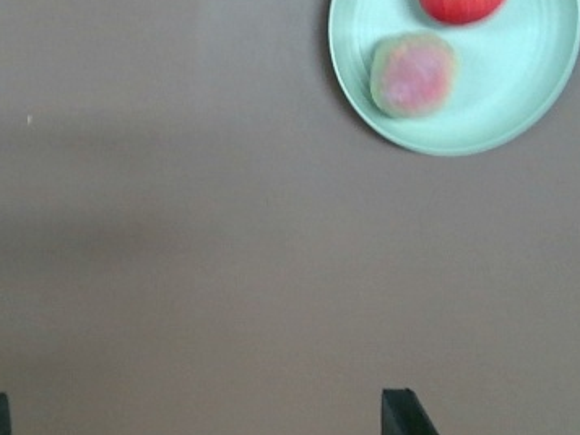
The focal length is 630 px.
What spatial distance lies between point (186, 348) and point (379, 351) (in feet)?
0.624

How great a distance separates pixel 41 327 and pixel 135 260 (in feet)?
0.381

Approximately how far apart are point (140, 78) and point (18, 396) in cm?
34.0

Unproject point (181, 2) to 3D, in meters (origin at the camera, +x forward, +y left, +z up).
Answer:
(0.545, 0.097, 0.193)

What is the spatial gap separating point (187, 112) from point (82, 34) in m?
0.118

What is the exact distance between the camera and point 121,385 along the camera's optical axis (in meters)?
0.625

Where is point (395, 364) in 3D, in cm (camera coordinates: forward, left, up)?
(64.3, -10.3, -14.4)

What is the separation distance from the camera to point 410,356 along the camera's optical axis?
2.108 feet

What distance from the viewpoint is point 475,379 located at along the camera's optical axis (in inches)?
25.75

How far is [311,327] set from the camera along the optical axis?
2.057 feet

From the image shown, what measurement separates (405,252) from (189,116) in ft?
0.798

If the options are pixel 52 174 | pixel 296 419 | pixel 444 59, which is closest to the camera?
pixel 444 59

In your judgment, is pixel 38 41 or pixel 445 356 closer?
pixel 38 41

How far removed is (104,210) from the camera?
58.2cm

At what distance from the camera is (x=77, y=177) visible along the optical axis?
0.573 meters

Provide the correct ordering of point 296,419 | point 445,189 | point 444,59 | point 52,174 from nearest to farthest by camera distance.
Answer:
1. point 444,59
2. point 52,174
3. point 445,189
4. point 296,419

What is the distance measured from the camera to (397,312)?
2.070ft

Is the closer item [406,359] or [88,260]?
[88,260]

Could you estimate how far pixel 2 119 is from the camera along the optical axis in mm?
554

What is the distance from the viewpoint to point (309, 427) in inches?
25.64

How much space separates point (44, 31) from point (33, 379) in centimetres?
33.8

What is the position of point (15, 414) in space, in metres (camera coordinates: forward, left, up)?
(0.622, 0.276, -0.198)

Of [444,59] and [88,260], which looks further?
[88,260]
